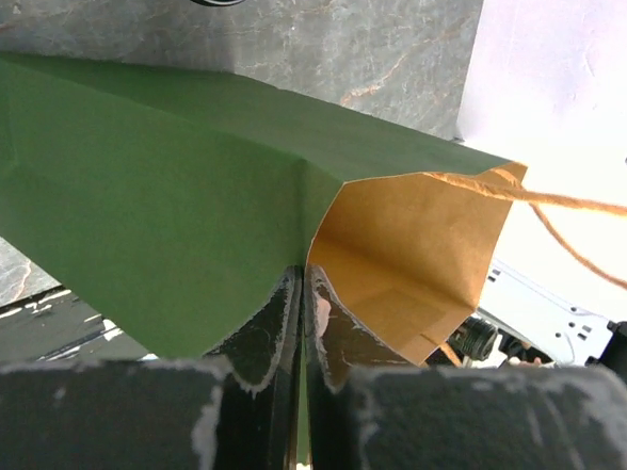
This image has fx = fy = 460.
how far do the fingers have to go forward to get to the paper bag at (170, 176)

Approximately 4.6 centimeters.

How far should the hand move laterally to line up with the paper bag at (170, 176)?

Left 5.2 centimeters.

